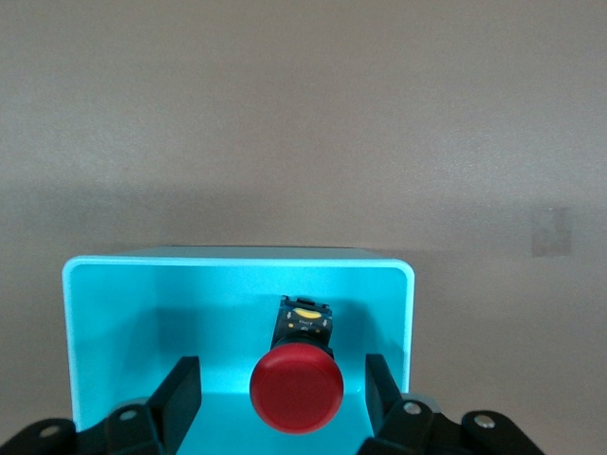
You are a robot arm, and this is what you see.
The red button seen at (295,388) is how far from the camera? Measure in centimeters. Just the number. 14.3
What distance separates pixel (539,150) from the camera? Measure in centimeters. Just the number. 21.2
How far does the cyan tray seen at (237,274) lie from the point of view of this shot? Measure in centimeters. Just the number. 21.8
What's the depth to pixel (429,172)? Measure in centimeters. Just the number. 21.3
I'd like to know which is nearer the camera: pixel (273,68) or pixel (289,329). pixel (289,329)
Is pixel (267,62) out past 40cm from the camera? no
What depth would a depth sensor at the camera report for pixel (406,63)? Measure in centimeters. Just the number. 20.6
Length of the straight line joining the cyan tray seen at (237,274) and the red button seen at (295,388)? Measure in centimeters. Just the number. 9.1
